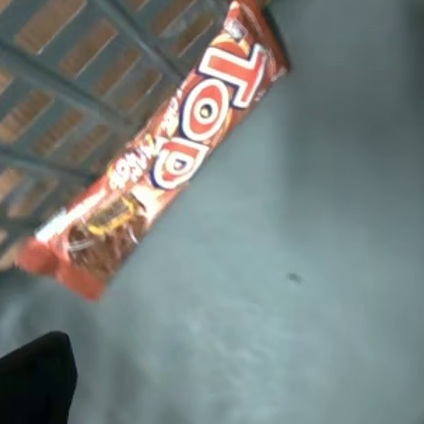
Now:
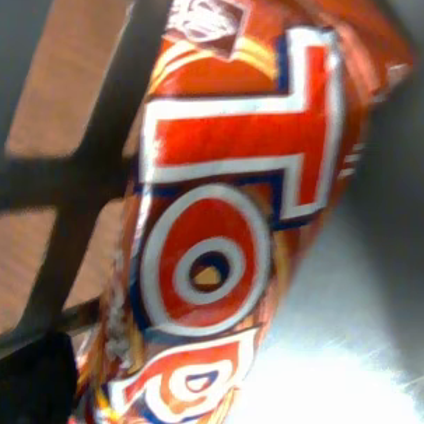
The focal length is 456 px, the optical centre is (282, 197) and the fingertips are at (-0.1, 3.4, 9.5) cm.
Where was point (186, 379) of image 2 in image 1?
[175, 159]
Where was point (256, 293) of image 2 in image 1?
[216, 128]
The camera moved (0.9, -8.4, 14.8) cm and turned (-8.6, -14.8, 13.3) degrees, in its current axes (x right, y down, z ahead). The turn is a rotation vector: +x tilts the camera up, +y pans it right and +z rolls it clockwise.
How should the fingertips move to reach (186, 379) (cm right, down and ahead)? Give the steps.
Match in image 1: (175, 159)
Lens distortion: small
Corrected for the turn = (175, 159) rotated by (8.6, 14.8, -13.3) degrees = (279, 103)
Disparity in y = 103 − 379 = -276 px
Pixels from centre = 103 − 197 = -94 px
Depth = (focal length × move down − pixels from centre × move ahead) ÷ disparity = (456 × (-8.4) − (-94) × 14.8) ÷ (-276) = (-3830.4 − (-1391.2)) ÷ (-276) = -2439.2 ÷ (-276) = 8.8 cm
Right of the camera = (x − centre x) × depth ÷ focal length = (186 − 282) × 8.8 ÷ 456 = -1.9 cm
Down from the camera = (y − centre y) × depth ÷ focal length = (379 − 197) × 8.8 ÷ 456 = 3.5 cm
Offset = (right, down, depth) − fingertips = (-1.9, 3.5, 8.8) − (-0.1, 3.4, 9.5) = (-1.8, 0.1, -0.7) cm
Between the fingers? yes
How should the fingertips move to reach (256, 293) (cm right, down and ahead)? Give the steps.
Match in image 1: (216, 128)
Lens distortion: small
Corrected for the turn = (216, 128) rotated by (8.6, 14.8, -13.3) degrees = (311, 61)
Disparity in y = 61 − 293 = -232 px
Pixels from centre = 61 − 197 = -136 px
Depth = (focal length × move down − pixels from centre × move ahead) ÷ disparity = (456 × (-8.4) − (-136) × 14.8) ÷ (-232) = (-3830.4 − (-2012.8)) ÷ (-232) = -1817.6 ÷ (-232) = 7.8 cm
Right of the camera = (x − centre x) × depth ÷ focal length = (256 − 282) × 7.8 ÷ 456 = -0.4 cm
Down from the camera = (y − centre y) × depth ÷ focal length = (293 − 197) × 7.8 ÷ 456 = 1.6 cm
Offset = (right, down, depth) − fingertips = (-0.4, 1.6, 7.8) − (-0.1, 3.4, 9.5) = (-0.3, -1.8, -1.7) cm
Between the fingers? no
